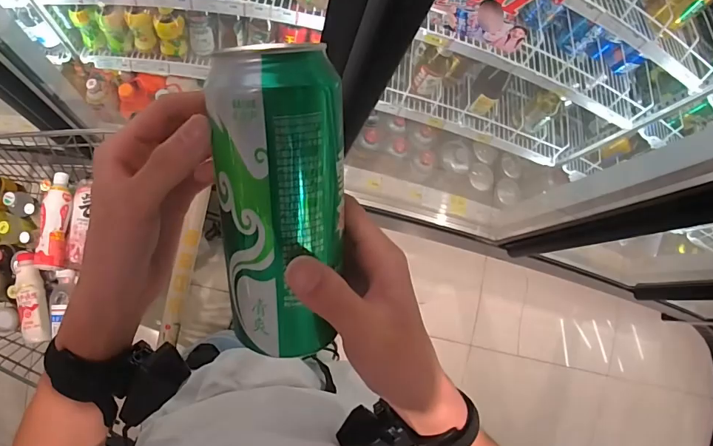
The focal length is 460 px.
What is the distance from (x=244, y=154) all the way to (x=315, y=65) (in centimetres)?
5.4

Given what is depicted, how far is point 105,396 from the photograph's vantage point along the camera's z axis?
0.235 meters

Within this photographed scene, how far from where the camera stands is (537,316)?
5.513ft

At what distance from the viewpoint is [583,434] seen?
170.0 cm

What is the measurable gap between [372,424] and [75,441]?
0.737 ft

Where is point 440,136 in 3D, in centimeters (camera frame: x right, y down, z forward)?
(23.6, -23.4, 121.6)

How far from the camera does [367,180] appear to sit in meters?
1.283

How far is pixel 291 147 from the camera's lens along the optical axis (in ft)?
0.641

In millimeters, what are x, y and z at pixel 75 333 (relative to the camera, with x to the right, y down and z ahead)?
(-167, 65, 229)

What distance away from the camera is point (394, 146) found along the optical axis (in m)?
1.197

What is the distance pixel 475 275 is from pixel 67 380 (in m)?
1.535

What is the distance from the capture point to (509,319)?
1.635 meters

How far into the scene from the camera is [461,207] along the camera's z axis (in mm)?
1279

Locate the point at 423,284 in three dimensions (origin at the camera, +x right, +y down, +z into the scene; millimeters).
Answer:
(239, 206, 1588)

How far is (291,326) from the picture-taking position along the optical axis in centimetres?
25.0

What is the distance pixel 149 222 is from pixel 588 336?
3461mm
